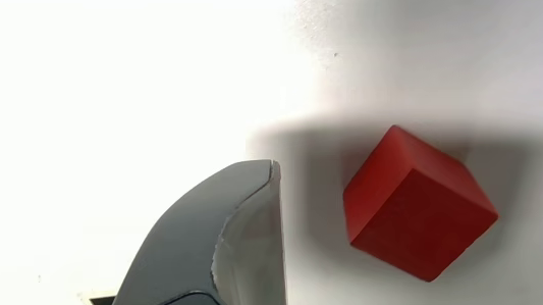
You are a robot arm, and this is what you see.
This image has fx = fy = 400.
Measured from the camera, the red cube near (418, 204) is 145 mm away.
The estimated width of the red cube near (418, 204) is 55 mm.
